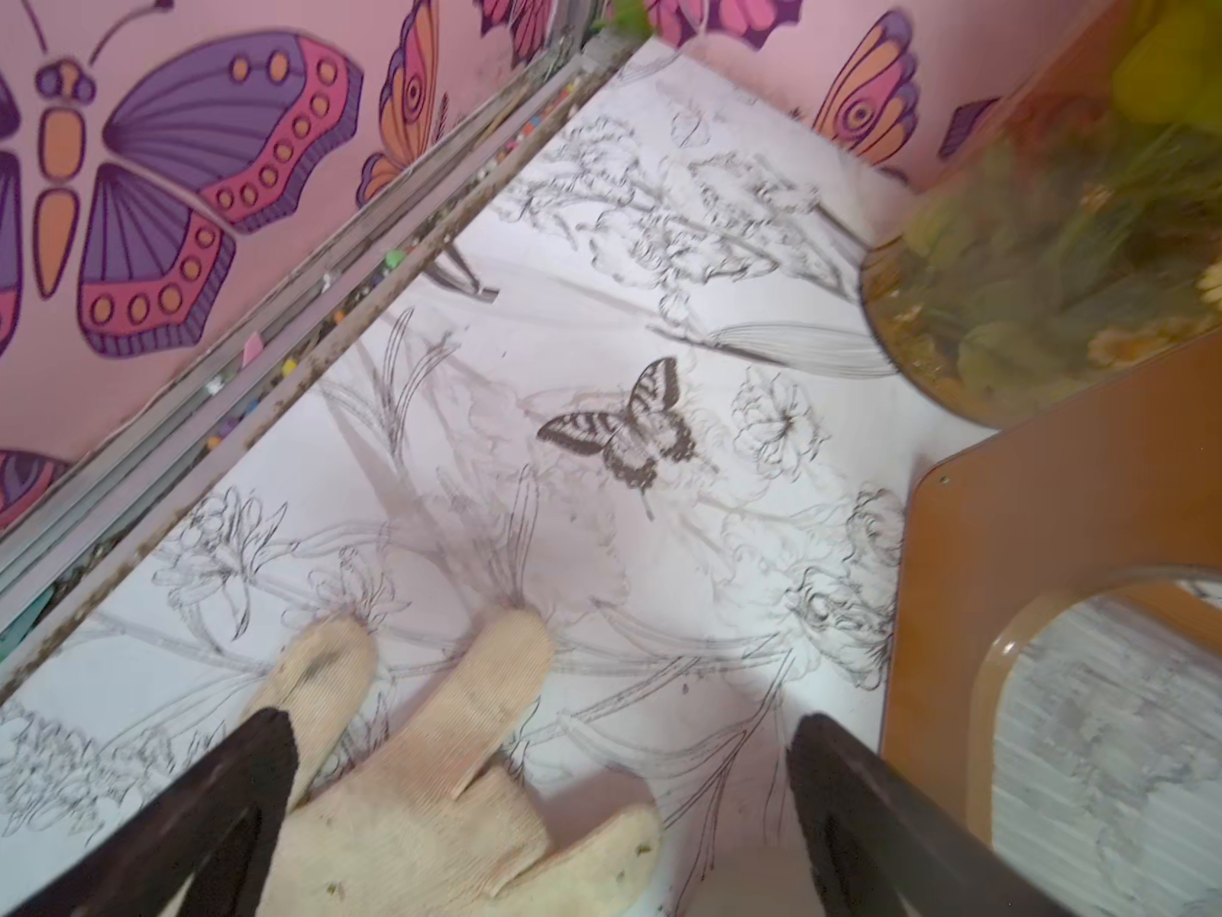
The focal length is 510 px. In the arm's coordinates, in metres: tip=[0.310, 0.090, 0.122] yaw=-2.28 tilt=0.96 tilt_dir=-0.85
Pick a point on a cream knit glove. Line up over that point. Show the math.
Cream knit glove: pixel (424, 793)
Spot straight below the gripper: (490, 735)
Error right in the picture ~ -0.022 m
Error up in the picture ~ -0.016 m
Picture right, in the arm's axes = (cos(yaw), sin(yaw)) = (cos(-2.28), sin(-2.28)) = (-0.651, -0.759)
Picture up, in the arm's axes = (-sin(yaw), cos(yaw)) = (0.759, -0.651)
Move = error right * picture right + error up * picture up = -0.022 * (-0.651, -0.759) + (-0.016) * (0.759, -0.651) = (0.002, 0.027) m
Goal = tip + move = (0.310, 0.090) + (0.002, 0.027) = (0.312, 0.117) m
Length of the move = sqrt(0.002**2 + 0.027**2) = 0.027 m
Lined up before the move (within 0.02 m)? 0.027 >= 0.02, so no
